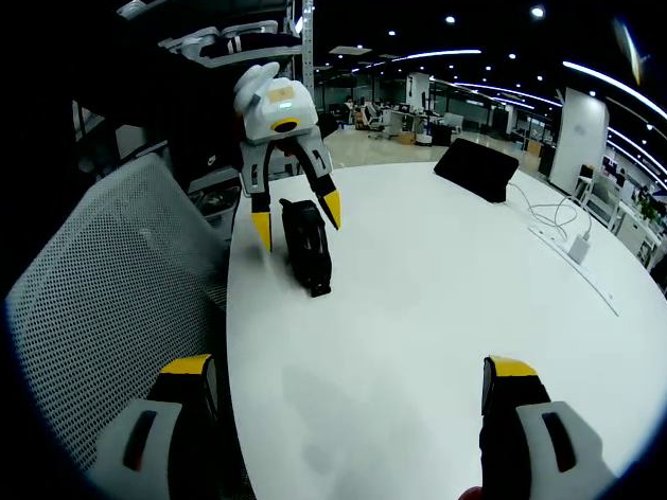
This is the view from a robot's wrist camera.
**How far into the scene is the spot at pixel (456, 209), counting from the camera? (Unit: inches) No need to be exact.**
About 17 inches from the camera.

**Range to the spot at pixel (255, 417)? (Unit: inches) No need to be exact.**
Approximately 6 inches.

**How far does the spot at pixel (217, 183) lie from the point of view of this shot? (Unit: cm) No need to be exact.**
It's about 100 centimetres away.

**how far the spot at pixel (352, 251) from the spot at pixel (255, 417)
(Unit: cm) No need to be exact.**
Looks like 25 centimetres.

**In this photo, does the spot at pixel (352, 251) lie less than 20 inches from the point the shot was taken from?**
Yes.

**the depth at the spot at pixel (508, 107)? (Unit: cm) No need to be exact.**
Its depth is about 361 centimetres.

